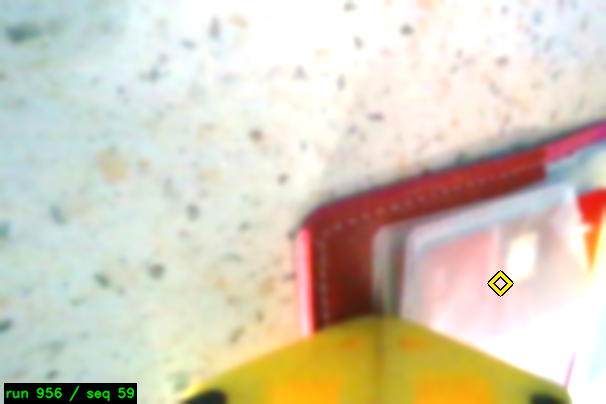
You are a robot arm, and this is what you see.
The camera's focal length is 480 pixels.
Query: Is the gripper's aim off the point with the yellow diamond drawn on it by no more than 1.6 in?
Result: yes
